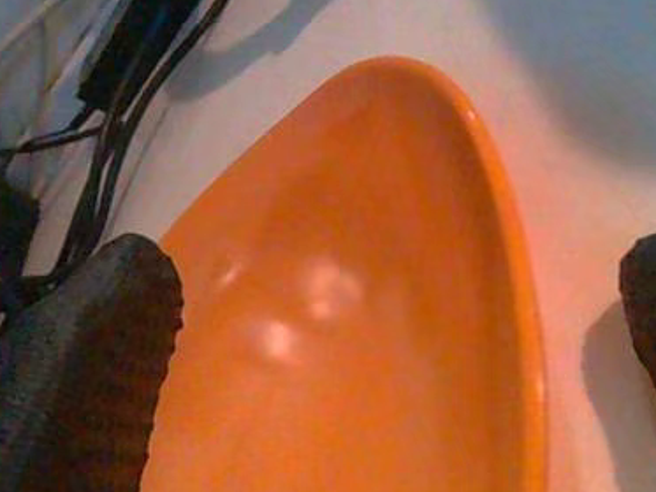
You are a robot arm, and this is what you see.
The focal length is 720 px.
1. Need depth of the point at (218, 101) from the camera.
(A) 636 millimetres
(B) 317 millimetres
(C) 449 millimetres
B
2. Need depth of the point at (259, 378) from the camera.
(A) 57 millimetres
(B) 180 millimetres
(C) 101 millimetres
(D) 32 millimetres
B
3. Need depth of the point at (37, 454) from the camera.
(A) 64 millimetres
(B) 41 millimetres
A
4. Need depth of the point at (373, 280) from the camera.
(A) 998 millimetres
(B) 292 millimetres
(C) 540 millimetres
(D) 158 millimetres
D
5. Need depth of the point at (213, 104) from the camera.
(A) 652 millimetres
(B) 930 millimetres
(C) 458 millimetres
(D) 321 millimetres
D
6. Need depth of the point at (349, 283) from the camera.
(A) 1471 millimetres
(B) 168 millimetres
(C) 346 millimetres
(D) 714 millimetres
B
